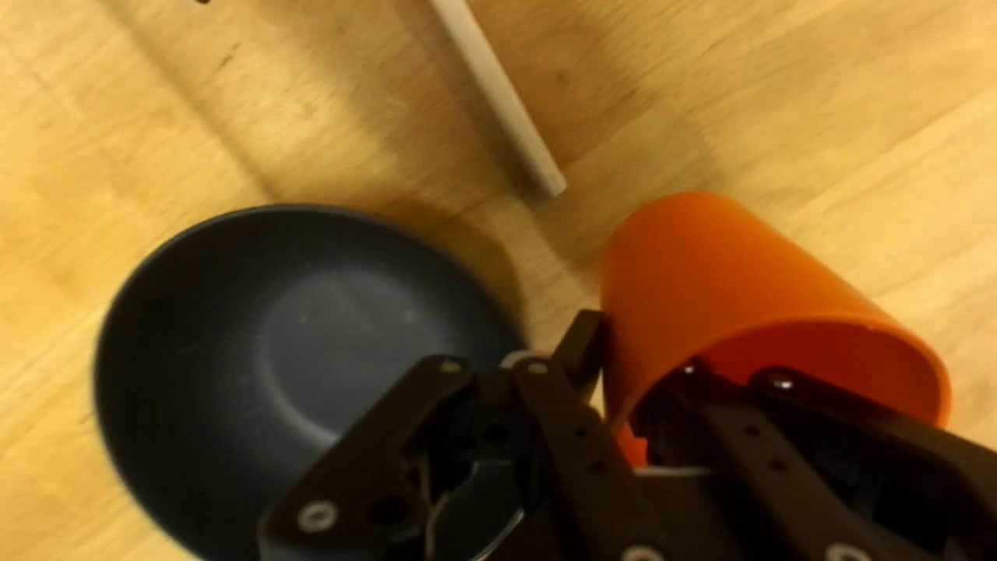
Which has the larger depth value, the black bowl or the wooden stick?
black bowl
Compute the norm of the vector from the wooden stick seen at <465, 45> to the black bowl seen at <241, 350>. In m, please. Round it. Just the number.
0.17
